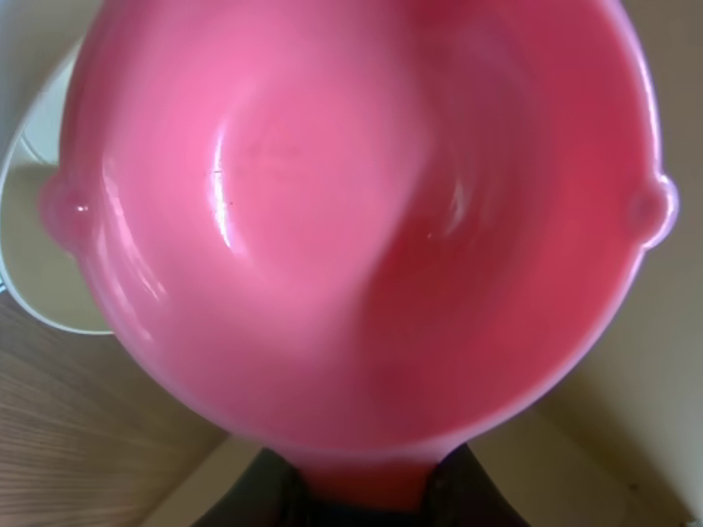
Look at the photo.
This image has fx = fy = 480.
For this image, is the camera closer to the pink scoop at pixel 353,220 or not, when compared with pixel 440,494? no
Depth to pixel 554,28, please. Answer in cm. 6.8
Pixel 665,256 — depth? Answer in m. 0.478
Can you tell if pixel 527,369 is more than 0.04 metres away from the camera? yes
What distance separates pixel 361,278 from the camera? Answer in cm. 8.9
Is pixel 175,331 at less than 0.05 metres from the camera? no
